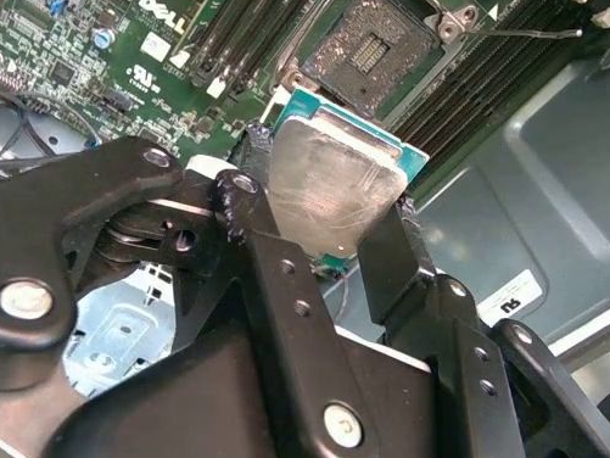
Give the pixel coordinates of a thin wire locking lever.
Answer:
(529, 34)

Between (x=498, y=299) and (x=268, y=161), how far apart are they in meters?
0.147

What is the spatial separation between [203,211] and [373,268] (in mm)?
59

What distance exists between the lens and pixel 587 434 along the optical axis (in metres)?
0.092

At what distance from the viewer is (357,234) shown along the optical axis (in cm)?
15.6

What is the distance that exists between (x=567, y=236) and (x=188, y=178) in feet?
0.575

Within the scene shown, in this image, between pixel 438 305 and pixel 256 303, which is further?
pixel 438 305

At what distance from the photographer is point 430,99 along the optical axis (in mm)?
276

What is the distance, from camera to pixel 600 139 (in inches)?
9.05

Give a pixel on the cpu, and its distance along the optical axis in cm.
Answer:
(330,178), 14.4 cm

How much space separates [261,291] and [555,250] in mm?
180

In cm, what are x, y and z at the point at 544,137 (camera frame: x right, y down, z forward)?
(12.9, -5.0, 26.1)

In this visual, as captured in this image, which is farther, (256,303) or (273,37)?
(273,37)

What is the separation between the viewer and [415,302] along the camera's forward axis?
12.0 cm

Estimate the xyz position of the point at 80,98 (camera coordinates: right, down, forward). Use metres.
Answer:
(-0.131, -0.077, 0.276)

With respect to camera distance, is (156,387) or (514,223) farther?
(514,223)

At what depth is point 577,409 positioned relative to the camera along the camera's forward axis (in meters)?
0.096

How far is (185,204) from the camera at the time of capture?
0.104 meters

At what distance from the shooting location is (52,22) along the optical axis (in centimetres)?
25.1
